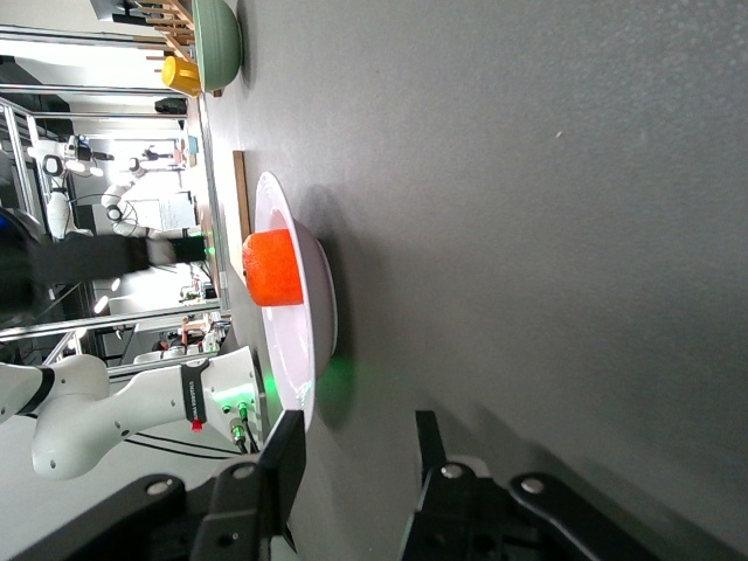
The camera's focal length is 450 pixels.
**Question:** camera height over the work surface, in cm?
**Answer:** About 10.1 cm.

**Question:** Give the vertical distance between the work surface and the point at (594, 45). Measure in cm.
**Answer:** About 0.0 cm.

